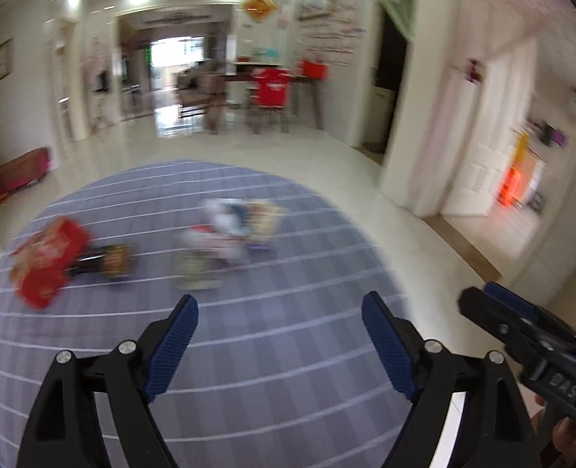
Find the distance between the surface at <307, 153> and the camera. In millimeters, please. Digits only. 2379
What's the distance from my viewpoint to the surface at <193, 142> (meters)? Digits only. 2.397
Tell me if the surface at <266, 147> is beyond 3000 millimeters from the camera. no
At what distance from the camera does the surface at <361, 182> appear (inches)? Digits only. 78.9
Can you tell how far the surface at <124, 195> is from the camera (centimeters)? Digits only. 32.3
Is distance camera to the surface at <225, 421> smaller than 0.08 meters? no
